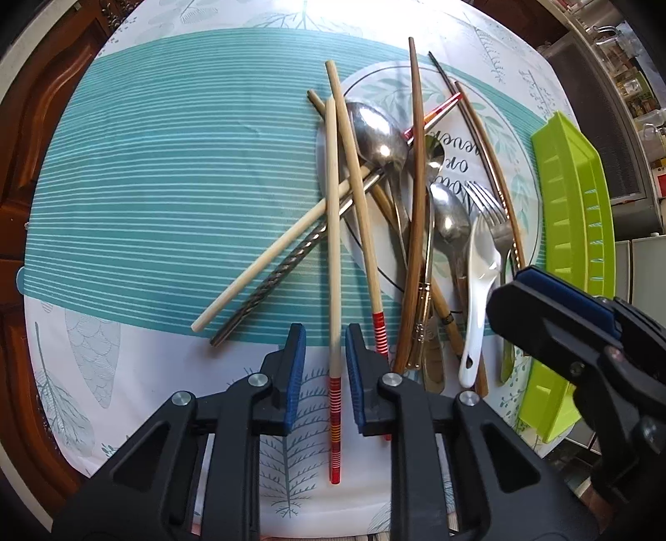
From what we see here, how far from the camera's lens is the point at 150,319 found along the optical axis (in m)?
0.118

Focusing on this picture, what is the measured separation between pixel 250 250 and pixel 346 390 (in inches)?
3.75

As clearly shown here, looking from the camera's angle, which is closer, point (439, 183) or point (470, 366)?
point (470, 366)

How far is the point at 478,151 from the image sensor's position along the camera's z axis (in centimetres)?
16.0

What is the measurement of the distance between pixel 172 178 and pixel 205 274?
6.1cm

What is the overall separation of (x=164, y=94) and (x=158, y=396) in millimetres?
199

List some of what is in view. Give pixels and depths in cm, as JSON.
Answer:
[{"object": "red-striped bamboo chopstick", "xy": [333, 291], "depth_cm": 12.3}, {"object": "counter", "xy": [167, 187], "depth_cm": 12.3}]

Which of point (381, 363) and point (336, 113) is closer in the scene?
point (381, 363)

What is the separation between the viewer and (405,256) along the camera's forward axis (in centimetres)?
13.8

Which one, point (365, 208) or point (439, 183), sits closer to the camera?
point (365, 208)

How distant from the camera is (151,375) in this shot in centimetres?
11.6

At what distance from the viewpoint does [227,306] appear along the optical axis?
0.126 m

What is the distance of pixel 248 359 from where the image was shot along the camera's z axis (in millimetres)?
127

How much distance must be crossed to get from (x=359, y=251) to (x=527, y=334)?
0.314 feet

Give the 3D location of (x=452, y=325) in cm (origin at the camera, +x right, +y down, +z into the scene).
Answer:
(7.8, 3.9, 14.1)

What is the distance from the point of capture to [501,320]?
69 mm

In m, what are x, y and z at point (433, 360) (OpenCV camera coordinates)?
(0.066, 0.061, 0.140)

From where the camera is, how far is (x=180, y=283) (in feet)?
0.402
